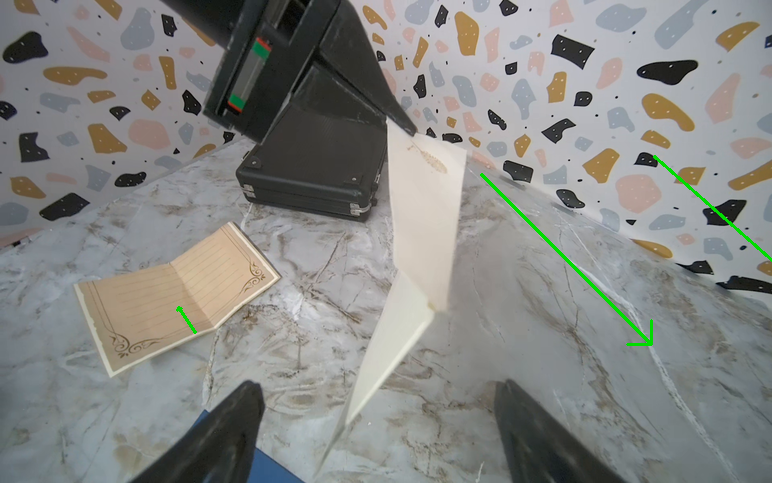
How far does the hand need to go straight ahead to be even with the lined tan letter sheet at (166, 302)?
That'd be 19.8cm.
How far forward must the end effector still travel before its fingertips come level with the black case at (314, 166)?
Approx. 35.2cm.
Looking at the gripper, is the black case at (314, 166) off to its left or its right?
Pretty sure it's left.
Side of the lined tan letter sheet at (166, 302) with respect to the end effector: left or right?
Left, as far as I can tell.
